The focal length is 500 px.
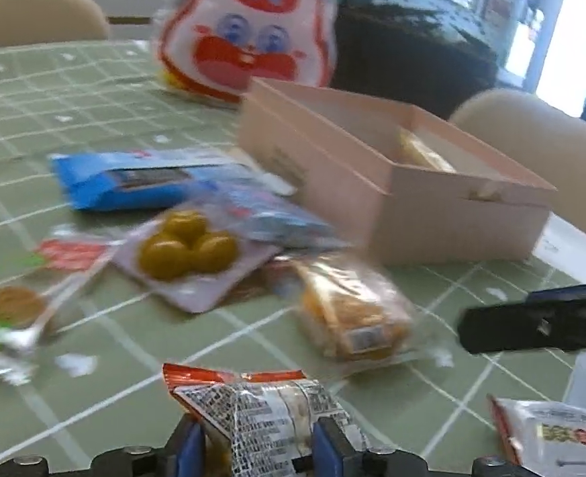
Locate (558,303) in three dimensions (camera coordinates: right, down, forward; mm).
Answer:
(92, 19, 155)

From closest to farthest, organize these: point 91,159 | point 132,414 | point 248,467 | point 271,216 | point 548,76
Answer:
point 248,467, point 132,414, point 271,216, point 91,159, point 548,76

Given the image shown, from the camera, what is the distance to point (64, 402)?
16.3 cm

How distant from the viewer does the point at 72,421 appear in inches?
6.18

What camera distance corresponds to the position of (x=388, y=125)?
50.7cm

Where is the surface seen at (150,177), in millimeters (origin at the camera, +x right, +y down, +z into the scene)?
(-89, -40, 308)

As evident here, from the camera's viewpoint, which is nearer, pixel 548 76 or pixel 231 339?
pixel 231 339

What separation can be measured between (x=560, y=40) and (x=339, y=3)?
262.6 centimetres

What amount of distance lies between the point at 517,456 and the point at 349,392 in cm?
7.9

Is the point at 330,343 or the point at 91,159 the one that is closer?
the point at 330,343

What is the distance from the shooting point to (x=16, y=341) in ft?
0.573

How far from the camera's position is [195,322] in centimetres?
22.3

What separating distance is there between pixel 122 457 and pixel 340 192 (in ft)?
0.801

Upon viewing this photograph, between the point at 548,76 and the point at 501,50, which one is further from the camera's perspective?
the point at 548,76

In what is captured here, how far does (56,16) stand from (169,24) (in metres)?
0.451

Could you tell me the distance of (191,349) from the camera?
0.206 meters

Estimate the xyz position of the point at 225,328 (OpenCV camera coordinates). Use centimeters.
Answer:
(-3.0, 4.0, 22.4)

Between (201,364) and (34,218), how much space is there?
0.146m

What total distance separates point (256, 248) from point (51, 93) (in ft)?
1.202

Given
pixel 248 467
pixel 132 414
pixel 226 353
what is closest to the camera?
pixel 248 467

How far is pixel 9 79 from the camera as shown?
509 mm

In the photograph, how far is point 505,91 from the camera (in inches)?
34.63

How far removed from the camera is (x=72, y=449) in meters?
0.147
